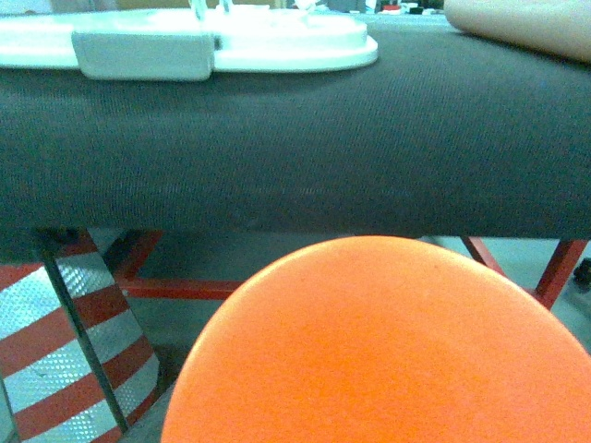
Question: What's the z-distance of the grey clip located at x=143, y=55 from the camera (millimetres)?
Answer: about 169 millimetres

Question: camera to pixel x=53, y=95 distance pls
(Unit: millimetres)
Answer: about 180 millimetres

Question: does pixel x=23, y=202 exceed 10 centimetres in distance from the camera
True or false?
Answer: true

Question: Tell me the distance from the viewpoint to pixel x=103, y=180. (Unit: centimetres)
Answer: about 16.8 centimetres

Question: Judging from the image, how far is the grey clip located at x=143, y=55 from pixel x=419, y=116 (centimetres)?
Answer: about 13.2 centimetres

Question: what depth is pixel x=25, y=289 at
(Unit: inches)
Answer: about 20.4 inches

